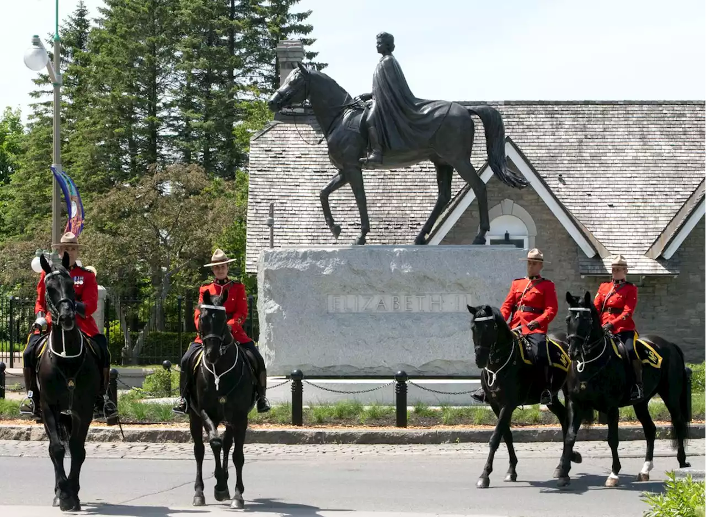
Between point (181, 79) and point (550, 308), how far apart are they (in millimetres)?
49437

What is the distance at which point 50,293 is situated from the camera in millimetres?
10531

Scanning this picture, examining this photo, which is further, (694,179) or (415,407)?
(694,179)

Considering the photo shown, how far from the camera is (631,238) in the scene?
32.2m

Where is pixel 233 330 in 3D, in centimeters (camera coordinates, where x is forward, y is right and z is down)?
(1177, -124, 75)

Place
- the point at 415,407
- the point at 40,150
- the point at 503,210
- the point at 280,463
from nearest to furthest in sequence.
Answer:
the point at 280,463, the point at 415,407, the point at 503,210, the point at 40,150

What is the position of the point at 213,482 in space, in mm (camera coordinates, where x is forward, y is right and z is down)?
(12344, -1516, 2425)

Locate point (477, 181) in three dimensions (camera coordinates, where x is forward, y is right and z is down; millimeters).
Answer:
(18031, 1970, -1227)

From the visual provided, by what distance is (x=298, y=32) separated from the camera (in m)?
61.5

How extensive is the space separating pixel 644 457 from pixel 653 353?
2073mm

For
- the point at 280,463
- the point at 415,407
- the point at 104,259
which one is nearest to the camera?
the point at 280,463

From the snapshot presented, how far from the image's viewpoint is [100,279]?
4309 cm

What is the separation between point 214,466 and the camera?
45.3ft

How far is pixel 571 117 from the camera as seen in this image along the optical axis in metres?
35.0

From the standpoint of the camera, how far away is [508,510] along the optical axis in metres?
10.6

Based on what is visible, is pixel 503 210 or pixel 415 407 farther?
pixel 503 210

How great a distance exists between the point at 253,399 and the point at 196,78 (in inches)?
1969

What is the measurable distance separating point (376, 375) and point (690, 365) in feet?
26.3

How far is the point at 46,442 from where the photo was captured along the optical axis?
1639 cm

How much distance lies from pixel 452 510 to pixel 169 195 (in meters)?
34.0

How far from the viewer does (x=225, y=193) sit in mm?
47438

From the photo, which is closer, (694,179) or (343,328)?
(343,328)

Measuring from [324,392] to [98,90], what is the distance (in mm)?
45386
